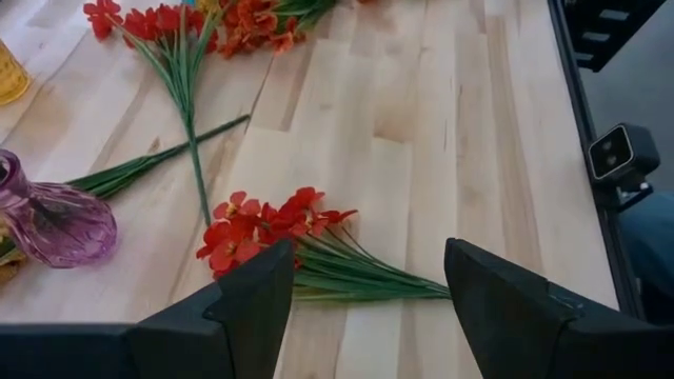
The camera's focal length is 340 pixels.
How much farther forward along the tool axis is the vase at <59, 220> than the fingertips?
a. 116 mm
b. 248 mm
a.

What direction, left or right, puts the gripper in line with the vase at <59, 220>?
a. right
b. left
b.

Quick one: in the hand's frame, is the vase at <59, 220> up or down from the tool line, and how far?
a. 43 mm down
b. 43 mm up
a.

